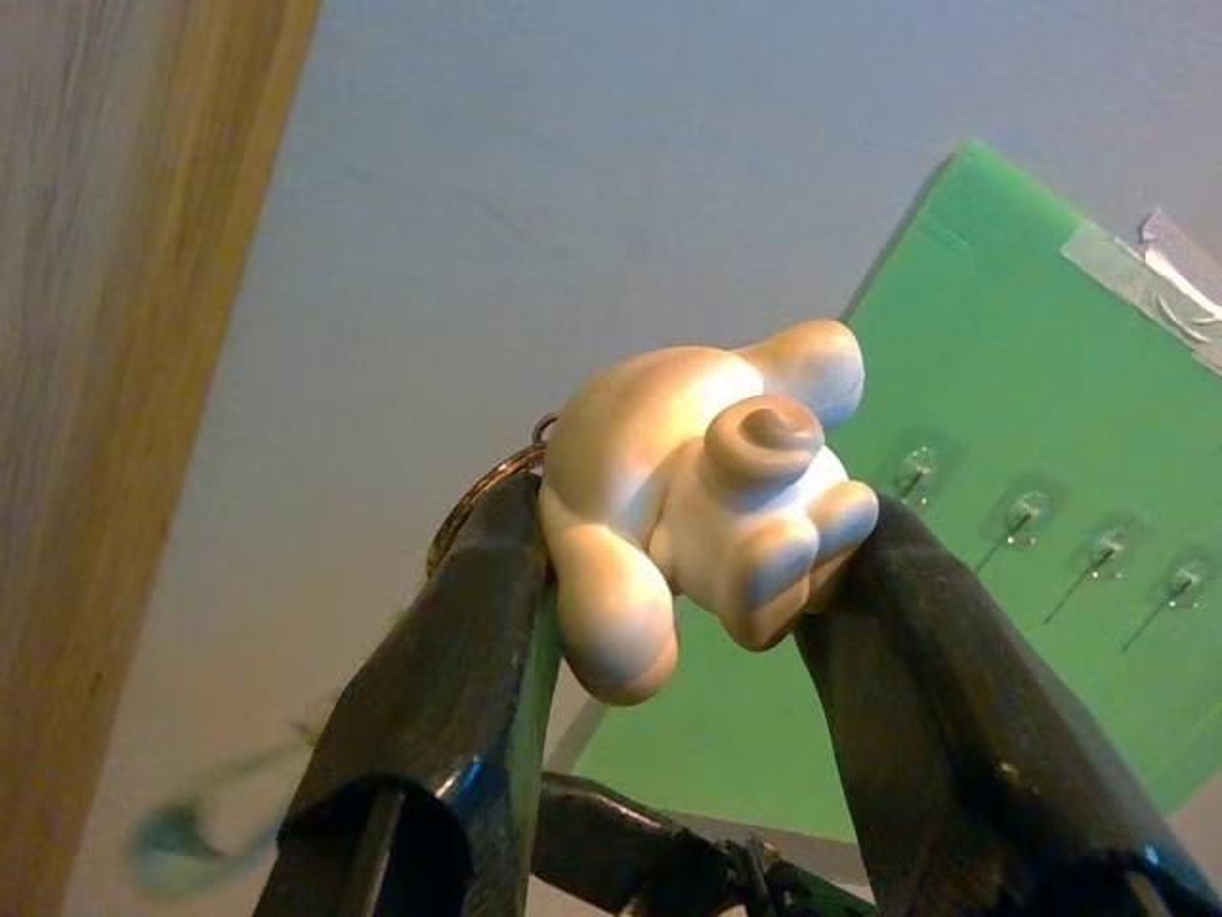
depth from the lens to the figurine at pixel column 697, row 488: 8.1 centimeters.
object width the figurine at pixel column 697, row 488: 3.4 centimeters.
